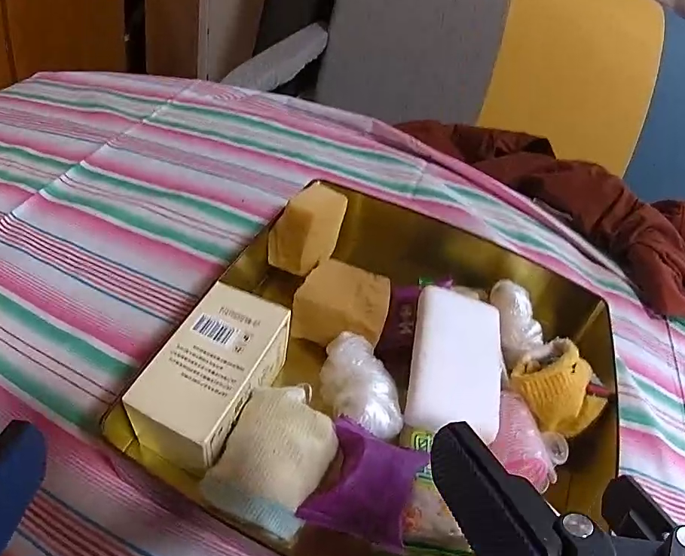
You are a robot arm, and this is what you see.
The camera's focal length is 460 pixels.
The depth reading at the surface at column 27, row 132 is 46.0 cm.
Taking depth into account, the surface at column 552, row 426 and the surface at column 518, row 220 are 28.5 cm apart.
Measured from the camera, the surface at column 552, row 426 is 27.1 cm away.
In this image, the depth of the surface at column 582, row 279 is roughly 45.6 cm.
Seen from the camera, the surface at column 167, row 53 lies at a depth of 115.9 cm.
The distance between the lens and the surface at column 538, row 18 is 83.0 cm.
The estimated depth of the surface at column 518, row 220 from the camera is 50.1 cm.
